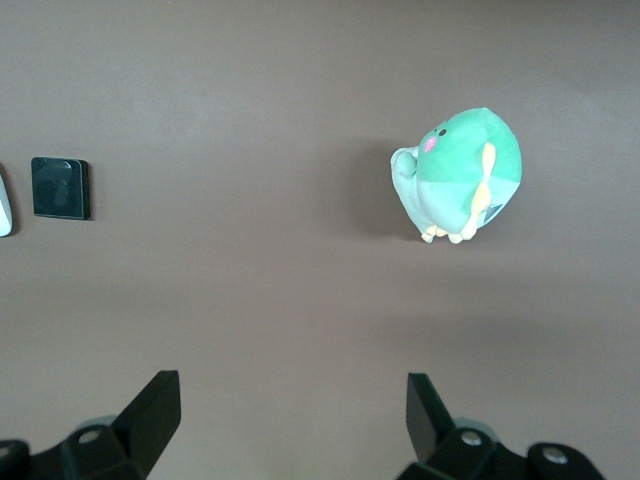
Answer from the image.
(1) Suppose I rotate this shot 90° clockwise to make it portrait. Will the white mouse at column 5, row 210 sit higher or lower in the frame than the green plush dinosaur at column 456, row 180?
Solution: higher
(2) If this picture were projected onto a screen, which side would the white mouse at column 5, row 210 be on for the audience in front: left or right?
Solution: left
